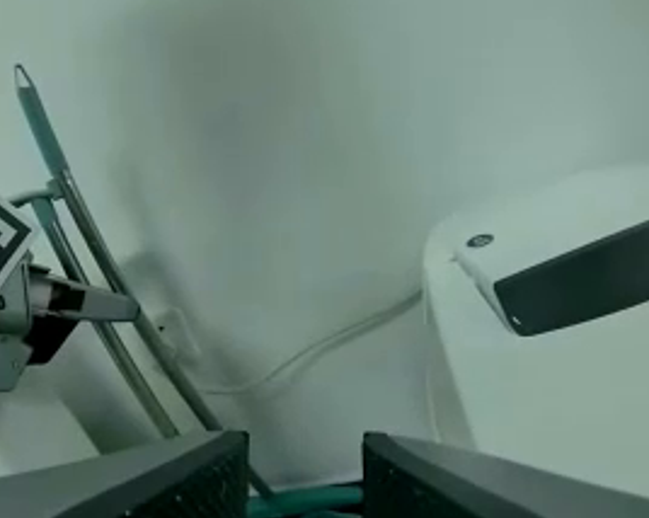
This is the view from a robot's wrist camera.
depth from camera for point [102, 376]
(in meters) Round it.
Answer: 0.49 meters
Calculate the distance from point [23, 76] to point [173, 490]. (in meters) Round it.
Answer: 0.49 meters
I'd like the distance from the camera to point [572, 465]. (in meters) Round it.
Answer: 0.13 meters
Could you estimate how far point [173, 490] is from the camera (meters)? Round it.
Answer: 0.07 meters
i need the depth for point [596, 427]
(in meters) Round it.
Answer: 0.14 meters
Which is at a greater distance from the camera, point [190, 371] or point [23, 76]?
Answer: point [190, 371]
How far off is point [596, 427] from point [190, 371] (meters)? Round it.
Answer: 0.47 meters
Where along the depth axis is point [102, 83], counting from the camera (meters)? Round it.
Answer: 0.34 meters
